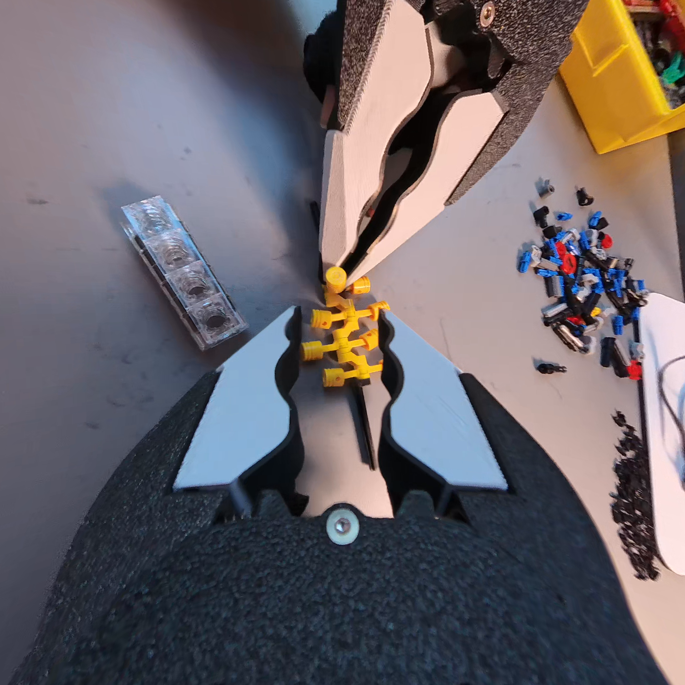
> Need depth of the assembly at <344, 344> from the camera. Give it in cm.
about 14.9 cm
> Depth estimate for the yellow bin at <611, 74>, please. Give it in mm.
about 229 mm
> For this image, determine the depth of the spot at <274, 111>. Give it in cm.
about 16.8 cm
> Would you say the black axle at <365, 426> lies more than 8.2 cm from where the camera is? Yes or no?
yes
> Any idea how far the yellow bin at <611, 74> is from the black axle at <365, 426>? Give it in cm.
about 33.7 cm
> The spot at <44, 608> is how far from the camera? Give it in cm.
about 10.6 cm
